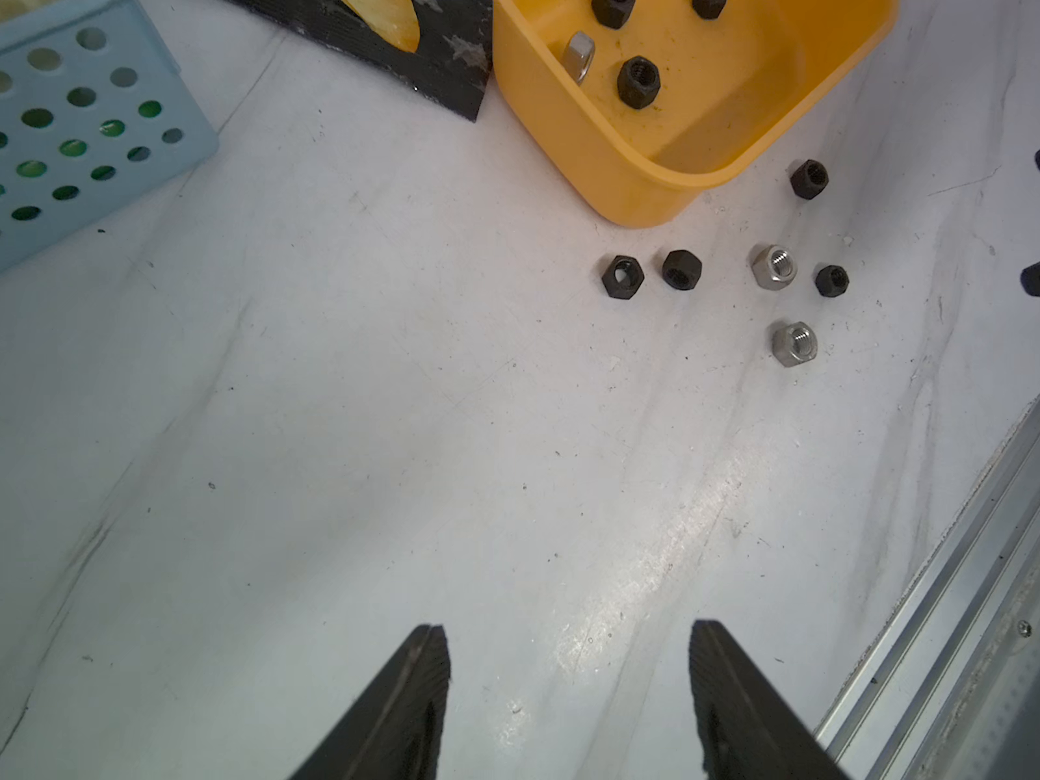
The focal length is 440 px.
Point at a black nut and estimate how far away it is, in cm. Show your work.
Location: (637, 74)
Edges: (627, 104), (649, 60)
Apparent size = √((649 − 627)² + (104 − 60)²) = 49 px
True size ≈ 2.9 cm
Depth = focal length × true size ÷ apparent size = 440 × 2.9 ÷ 49 = 26.0 cm
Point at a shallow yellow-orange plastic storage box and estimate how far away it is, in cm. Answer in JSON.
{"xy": [750, 66], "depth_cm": 30.7}
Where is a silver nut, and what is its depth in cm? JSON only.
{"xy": [793, 345], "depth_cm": 27.3}
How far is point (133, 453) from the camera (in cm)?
18.7
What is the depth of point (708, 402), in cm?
26.4
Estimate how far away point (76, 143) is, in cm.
16.7
